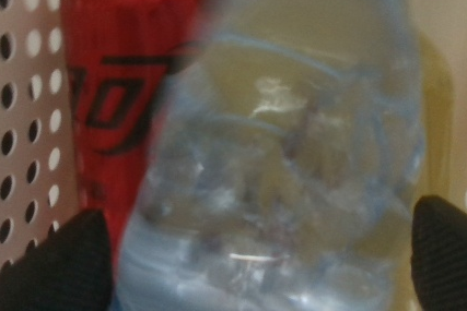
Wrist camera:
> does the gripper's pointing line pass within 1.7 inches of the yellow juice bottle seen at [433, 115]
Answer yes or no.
no
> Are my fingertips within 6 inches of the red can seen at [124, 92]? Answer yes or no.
yes
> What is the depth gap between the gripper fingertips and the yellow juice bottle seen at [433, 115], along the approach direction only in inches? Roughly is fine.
about 3 inches
